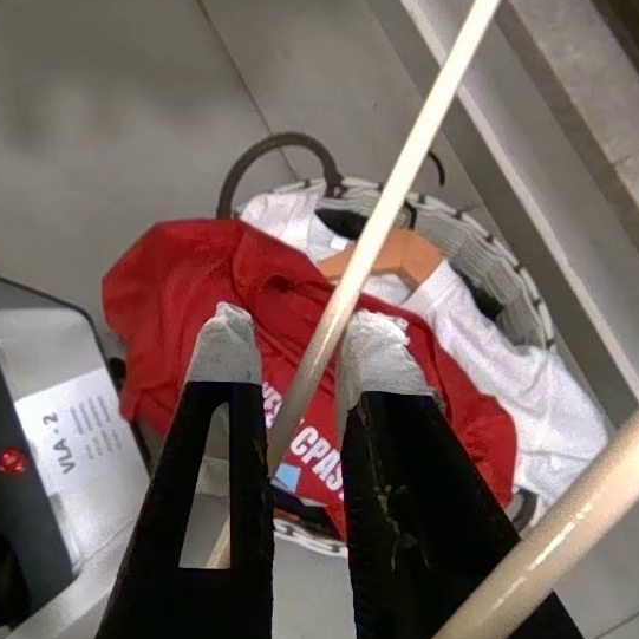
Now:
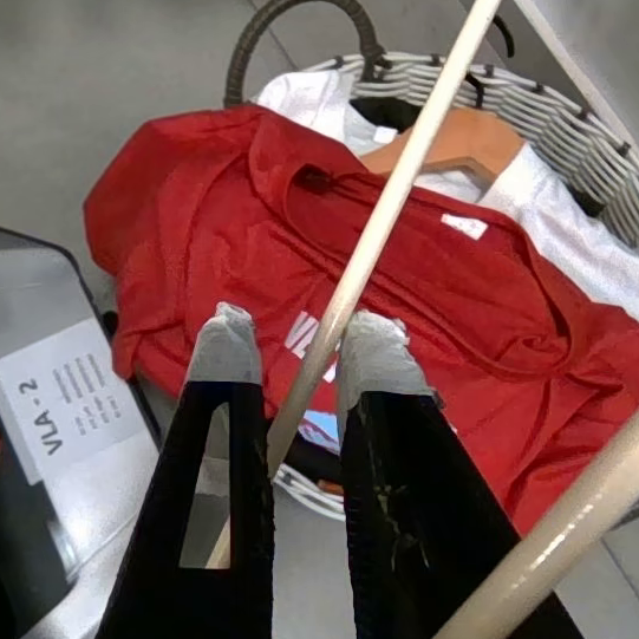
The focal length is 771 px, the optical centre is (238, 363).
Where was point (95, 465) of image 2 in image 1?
[100, 483]
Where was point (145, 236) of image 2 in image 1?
[150, 317]
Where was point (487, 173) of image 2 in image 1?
[413, 280]
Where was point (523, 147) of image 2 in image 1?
[442, 262]
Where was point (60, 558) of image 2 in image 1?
[68, 553]
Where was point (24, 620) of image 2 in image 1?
[38, 600]
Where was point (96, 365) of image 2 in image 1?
[104, 405]
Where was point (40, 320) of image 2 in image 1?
[62, 367]
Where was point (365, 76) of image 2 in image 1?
[327, 194]
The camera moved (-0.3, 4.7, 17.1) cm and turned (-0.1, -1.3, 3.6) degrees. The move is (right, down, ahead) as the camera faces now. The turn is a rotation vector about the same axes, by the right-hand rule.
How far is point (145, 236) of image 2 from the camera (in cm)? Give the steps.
Same point in image 1: (150, 317)
Lens distortion: small
With the camera's turn undone = (150, 317) rotated by (0.1, 1.3, -3.6) degrees = (165, 321)
Disparity in y = 321 - 236 = 85 px
Pixels from centre = 321 - 363 = -42 px
Depth = (focal length · move down - pixels from centre · move ahead) / disparity = (771 · 4.7 - (-42) · 17.1) / 85 = (3623.7 - (-718.2)) / 85 = 4341.9 / 85 = 51.1 cm
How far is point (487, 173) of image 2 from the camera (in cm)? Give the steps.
Same point in image 1: (413, 280)
Lens distortion: small
With the camera's turn undone = (413, 280) rotated by (0.1, 1.3, -3.6) degrees = (426, 267)
Disparity in y = 267 - 173 = 94 px
Pixels from centre = 267 - 363 = -96 px
Depth = (focal length · move down - pixels from centre · move ahead) / disparity = (771 · 4.7 - (-96) · 17.1) / 94 = (3623.7 - (-1641.6)) / 94 = 5265.3 / 94 = 56.0 cm
